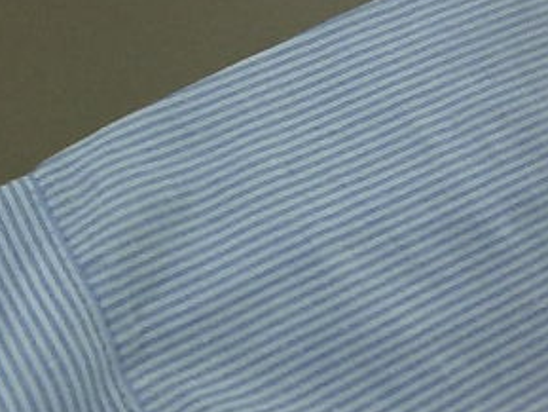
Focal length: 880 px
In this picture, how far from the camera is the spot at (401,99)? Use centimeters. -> Approx. 21.4 centimeters.
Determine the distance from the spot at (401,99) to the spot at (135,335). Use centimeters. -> Approx. 8.5 centimeters.
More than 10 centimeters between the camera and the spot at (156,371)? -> Yep.
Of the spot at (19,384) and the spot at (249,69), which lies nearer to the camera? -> The spot at (19,384).
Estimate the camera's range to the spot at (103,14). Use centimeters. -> Approx. 20.0 centimeters.
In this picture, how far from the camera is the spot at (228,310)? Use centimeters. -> Approx. 18.7 centimeters.
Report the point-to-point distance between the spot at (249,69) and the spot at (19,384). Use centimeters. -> Approx. 8.8 centimeters.
